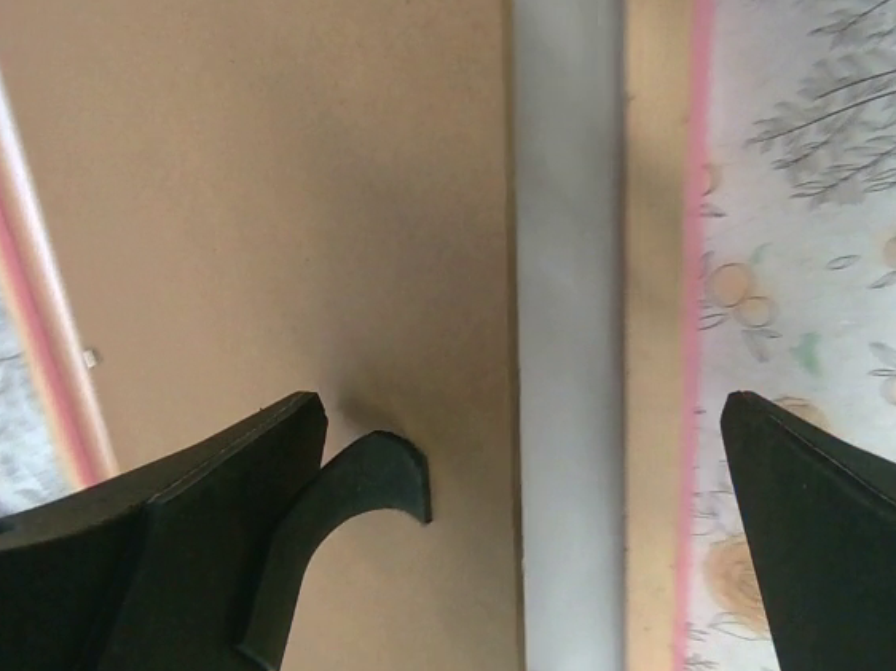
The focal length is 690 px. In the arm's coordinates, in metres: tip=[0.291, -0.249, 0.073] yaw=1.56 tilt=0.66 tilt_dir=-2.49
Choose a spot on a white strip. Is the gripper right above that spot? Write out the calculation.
White strip: pixel (568, 243)
Where the gripper would land: (620, 309)
Offset right in the picture ≈ -0.015 m
Offset up in the picture ≈ 0.019 m
Picture right, in the arm's axes = (cos(yaw), sin(yaw)) = (cos(1.56), sin(1.56)) = (0.011, 1.000)
Picture up, in the arm's axes = (-sin(yaw), cos(yaw)) = (-1.000, 0.011)
Move = offset right × picture right + offset up × picture up = -0.015 × (0.011, 1.000) + 0.019 × (-1.000, 0.011) = (-0.019, -0.015) m
Target = tip + move = (0.291, -0.249) + (-0.019, -0.015) = (0.272, -0.264) m
Distance to move = √((-0.019)² + (-0.015)²) = 0.024 m
Lined up (within 0.02 m)? 0.024 ≥ 0.02, so no
